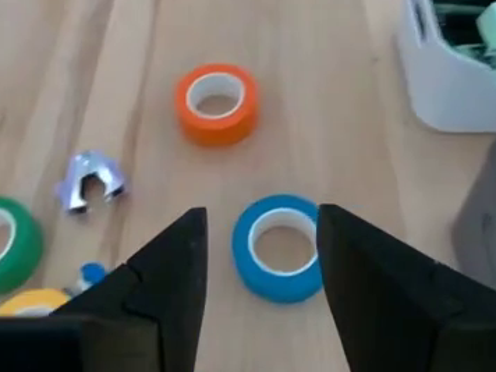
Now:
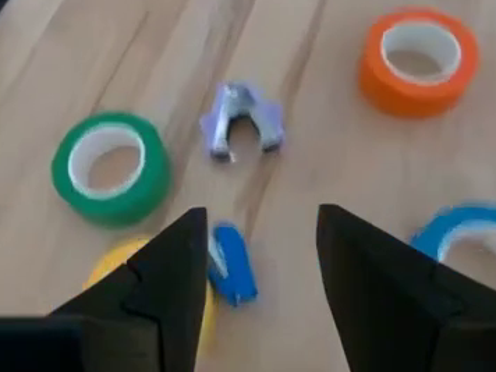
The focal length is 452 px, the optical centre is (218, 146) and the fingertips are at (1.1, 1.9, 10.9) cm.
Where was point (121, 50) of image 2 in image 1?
out of view
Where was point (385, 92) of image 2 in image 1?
[196, 131]
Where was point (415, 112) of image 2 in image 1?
[224, 140]
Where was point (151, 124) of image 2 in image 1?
[18, 201]
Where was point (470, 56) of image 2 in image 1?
[251, 88]
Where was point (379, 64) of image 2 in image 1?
[187, 111]
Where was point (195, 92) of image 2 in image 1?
[54, 167]
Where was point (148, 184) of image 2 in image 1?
[20, 250]
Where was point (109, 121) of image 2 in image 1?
out of view
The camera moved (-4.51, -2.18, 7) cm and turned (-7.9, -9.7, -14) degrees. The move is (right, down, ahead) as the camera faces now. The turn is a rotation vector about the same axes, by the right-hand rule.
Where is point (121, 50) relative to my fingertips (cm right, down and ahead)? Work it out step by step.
In image 1: out of view, so can't triangulate
Depth by eye ≈ 30.4 cm
Right of the camera = (x − centre x) × depth / focal length = (121 − 218) × 30.4 / 452 = -6.5 cm
Down from the camera = (y − centre y) × depth / focal length = (50 − 146) × 30.4 / 452 = -6.5 cm
From the fingertips = (right, down, depth) − fingertips = (-6.5, -6.5, 30.4) − (1.1, 1.9, 10.9) = (-7.6, -8.4, 19.5) cm
Between the fingers? no
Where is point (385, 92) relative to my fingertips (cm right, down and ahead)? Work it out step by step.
In image 1: (196, 131)
Lens distortion: small
With the camera's turn undone = (196, 131) rotated by (7.9, 9.7, 14) degrees = (285, 73)
Disparity in x = 285 − 385 = -100 px
Pixels from centre = 285 − 218 = 67 px
Depth = (focal length × move right − pixels from centre × move ahead) / disparity = (452 × (-4.51) − 67 × 7) / (-100) = (-2038.52 − 469) / (-100) = -2507.52 / (-100) = 25.1 cm
Right of the camera = (x − centre x) × depth / focal length = (385 − 218) × 25.1 / 452 = 9.3 cm
Down from the camera = (y − centre y) × depth / focal length = (92 − 146) × 25.1 / 452 = -3.0 cm
From the fingertips = (right, down, depth) − fingertips = (9.3, -3.0, 25.1) − (1.1, 1.9, 10.9) = (8.2, -4.9, 14.2) cm
Between the fingers? no
